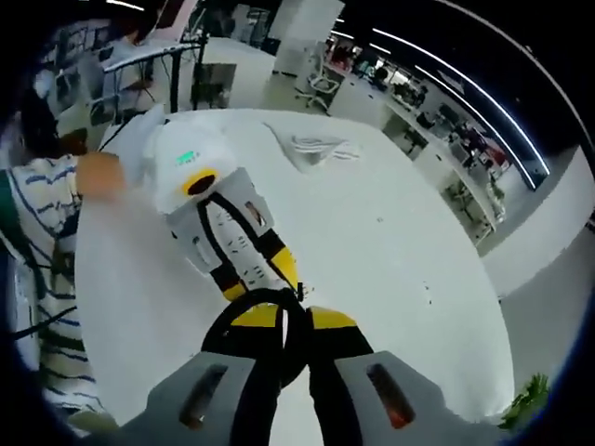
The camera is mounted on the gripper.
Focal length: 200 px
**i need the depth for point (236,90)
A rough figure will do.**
The depth is 1721 millimetres.

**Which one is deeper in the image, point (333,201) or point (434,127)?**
Probably point (434,127).

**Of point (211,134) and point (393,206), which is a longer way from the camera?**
Point (393,206), by depth.

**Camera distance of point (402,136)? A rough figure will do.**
Approximately 2690 millimetres.

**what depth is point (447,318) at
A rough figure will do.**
Close to 336 millimetres.

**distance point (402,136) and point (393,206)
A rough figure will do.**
I'd say 2988 millimetres.

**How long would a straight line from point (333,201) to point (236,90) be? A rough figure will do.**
About 2045 millimetres, straight-line.

